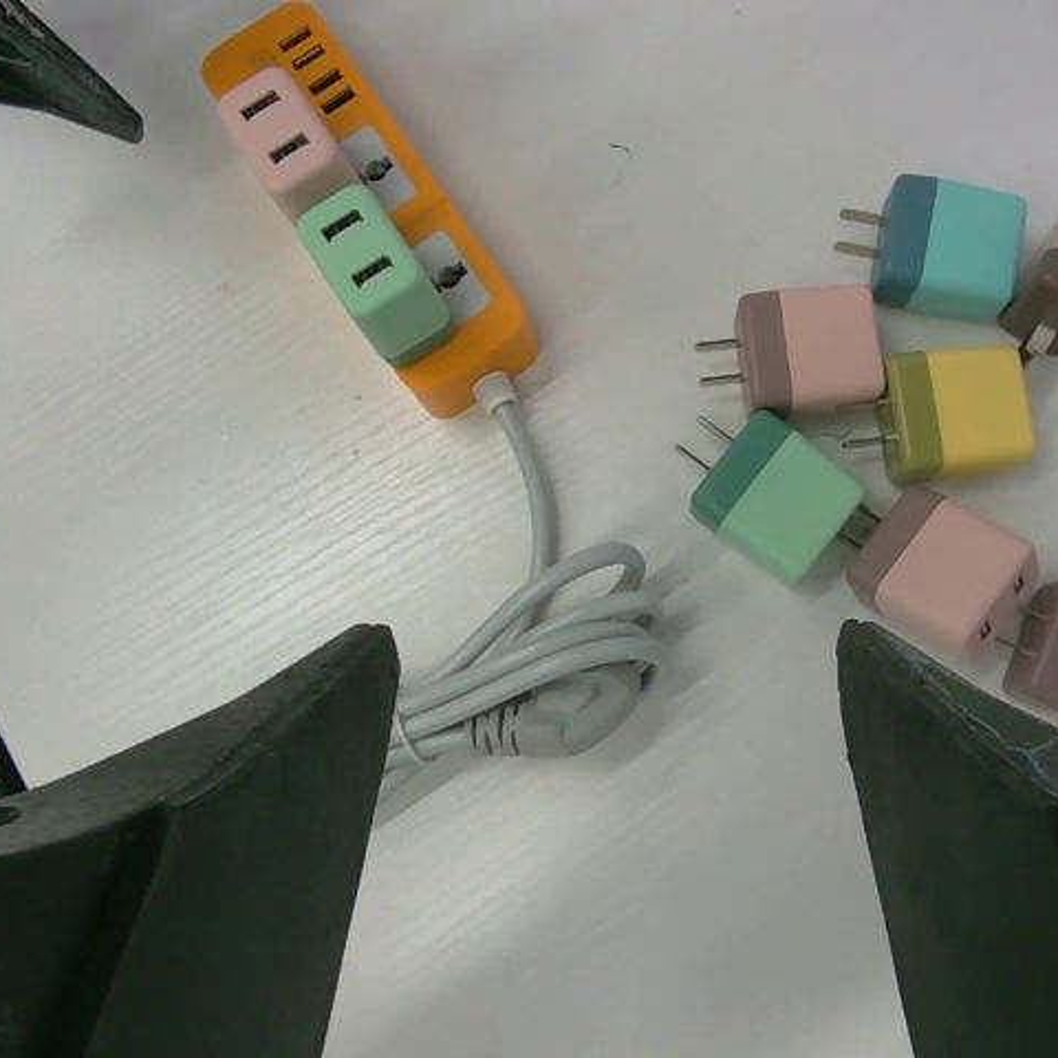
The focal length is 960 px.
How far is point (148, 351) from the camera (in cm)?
36.0
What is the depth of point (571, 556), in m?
0.331
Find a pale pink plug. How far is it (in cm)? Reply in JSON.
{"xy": [272, 120], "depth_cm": 28.8}
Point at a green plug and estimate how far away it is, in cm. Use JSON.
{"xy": [395, 307], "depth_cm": 28.1}
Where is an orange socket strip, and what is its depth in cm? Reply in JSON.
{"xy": [292, 42], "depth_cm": 34.6}
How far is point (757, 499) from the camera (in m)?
0.310
